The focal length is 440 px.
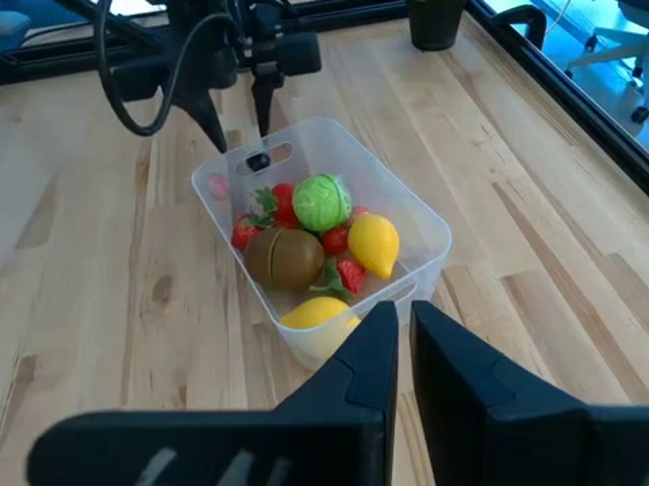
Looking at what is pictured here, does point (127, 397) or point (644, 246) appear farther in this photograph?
point (644, 246)

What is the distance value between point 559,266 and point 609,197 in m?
0.111

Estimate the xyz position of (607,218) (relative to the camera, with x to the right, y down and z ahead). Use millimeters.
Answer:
(274, -24, 400)

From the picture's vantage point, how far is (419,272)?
0.928ft

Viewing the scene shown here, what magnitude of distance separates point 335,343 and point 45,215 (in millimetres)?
373

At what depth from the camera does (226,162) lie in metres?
0.392

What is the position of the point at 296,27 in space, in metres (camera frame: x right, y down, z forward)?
(-0.042, -0.340, 0.698)

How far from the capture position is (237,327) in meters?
0.374

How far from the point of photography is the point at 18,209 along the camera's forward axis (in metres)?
0.499

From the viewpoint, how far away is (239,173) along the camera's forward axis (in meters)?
0.410

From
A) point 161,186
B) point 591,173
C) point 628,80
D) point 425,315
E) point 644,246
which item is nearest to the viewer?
point 425,315

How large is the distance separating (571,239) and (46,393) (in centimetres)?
45.9

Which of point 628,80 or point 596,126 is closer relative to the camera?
point 596,126

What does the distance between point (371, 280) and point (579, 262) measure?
188mm

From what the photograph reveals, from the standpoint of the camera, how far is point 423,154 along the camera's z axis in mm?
488

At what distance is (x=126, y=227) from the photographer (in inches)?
18.28

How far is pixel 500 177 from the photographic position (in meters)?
0.451

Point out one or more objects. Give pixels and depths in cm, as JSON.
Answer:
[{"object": "yellow lemon", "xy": [373, 243], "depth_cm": 32.6}]
